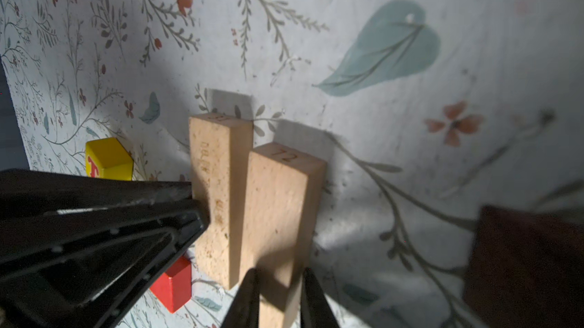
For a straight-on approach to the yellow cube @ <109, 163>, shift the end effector 12cm to the left and 1cm up.
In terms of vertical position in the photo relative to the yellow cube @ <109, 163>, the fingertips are further down.
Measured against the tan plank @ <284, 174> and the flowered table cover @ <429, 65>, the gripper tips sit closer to the tan plank.
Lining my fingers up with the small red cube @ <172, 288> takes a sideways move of 7cm to the left.
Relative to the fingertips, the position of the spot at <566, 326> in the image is lower.
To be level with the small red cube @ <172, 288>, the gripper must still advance 3cm.
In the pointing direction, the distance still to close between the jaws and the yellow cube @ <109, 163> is 8cm.
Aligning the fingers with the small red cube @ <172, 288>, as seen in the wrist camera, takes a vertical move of 5cm down.
